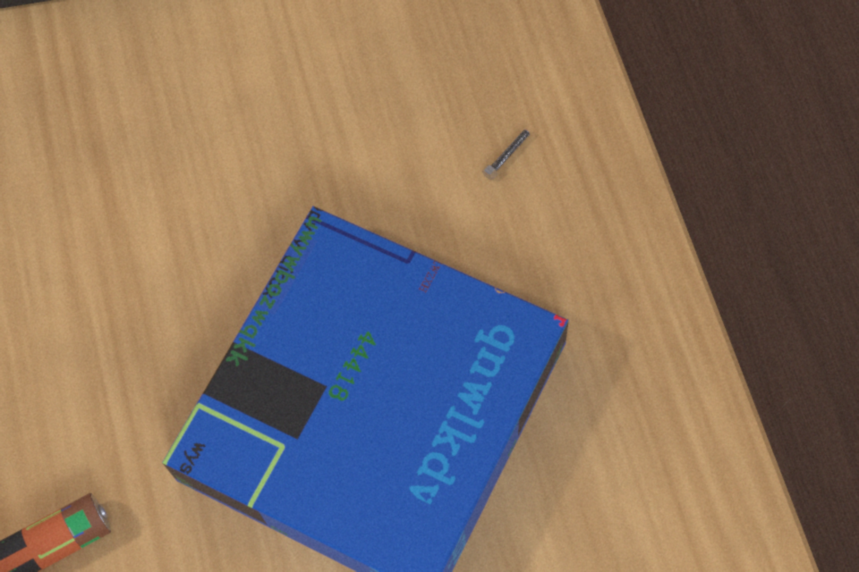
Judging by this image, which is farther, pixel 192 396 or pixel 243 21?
pixel 243 21

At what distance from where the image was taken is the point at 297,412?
0.446 metres

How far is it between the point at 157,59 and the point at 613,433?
0.706 ft

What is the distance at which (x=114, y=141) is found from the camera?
51.3 centimetres

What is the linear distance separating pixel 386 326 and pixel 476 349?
2.9cm

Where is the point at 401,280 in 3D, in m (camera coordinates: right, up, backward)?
(-0.009, 0.002, -0.462)

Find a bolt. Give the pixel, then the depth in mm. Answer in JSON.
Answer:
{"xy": [504, 156], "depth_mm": 500}

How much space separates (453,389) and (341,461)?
0.041 m

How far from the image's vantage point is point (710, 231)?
1.222 m

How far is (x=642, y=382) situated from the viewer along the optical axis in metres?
0.470

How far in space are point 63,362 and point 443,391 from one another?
132 millimetres

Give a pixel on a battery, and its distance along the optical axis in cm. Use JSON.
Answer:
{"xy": [55, 536], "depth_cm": 44.4}

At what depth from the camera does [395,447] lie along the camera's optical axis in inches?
17.33

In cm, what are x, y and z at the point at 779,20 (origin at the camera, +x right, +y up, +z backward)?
(31.7, 24.1, -129.9)

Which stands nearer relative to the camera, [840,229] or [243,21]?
[243,21]

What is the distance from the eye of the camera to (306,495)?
1.429 ft

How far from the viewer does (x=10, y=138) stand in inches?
20.28

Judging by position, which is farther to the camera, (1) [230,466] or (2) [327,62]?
(2) [327,62]

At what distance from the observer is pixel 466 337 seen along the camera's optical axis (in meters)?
0.453
